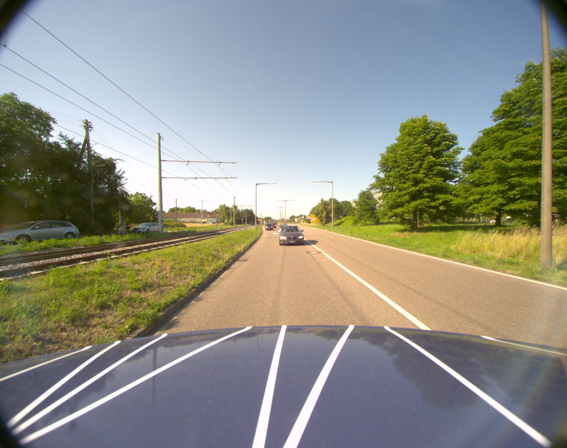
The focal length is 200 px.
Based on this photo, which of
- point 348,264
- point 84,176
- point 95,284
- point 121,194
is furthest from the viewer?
point 121,194

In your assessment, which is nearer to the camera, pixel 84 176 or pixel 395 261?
pixel 395 261

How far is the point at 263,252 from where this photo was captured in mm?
12003

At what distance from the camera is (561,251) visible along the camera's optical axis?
6.45m

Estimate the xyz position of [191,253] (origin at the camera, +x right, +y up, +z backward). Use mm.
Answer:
(-3746, -1103, -8018)

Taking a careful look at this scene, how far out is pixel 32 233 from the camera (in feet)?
44.0

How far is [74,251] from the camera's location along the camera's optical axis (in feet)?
34.4

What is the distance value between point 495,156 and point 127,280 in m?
18.7

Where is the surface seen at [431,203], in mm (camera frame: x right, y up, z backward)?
(12299, 1886, -16672)

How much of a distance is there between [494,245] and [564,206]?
20.1ft

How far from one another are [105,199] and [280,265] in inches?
942

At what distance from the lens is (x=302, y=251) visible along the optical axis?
11.8 metres

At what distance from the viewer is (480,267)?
269 inches

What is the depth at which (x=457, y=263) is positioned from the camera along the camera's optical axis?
25.1 feet

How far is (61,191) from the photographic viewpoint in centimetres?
1797

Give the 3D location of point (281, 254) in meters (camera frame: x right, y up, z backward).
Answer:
(-0.19, -1.57, -11.10)

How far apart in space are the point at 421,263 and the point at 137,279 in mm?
9599

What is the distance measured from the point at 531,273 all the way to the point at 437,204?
12547 millimetres

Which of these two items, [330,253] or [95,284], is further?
[330,253]

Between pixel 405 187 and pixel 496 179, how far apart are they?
5.46 meters

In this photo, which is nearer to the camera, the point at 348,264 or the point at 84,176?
the point at 348,264

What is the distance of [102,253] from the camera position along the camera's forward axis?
962 centimetres

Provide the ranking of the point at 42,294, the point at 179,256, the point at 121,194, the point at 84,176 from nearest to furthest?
the point at 42,294 → the point at 179,256 → the point at 84,176 → the point at 121,194
